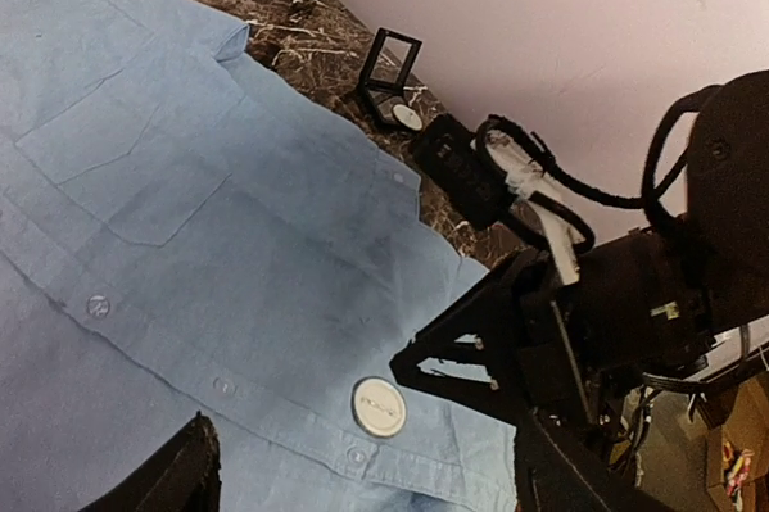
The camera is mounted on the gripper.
### The shirt at (188,241) stays put; if you carried the white disc at (379,408) there, would you move it right or left across the image?
Left

### In this photo, would you say the white disc at (379,408) is down or up from the shirt at (188,241)?
Down

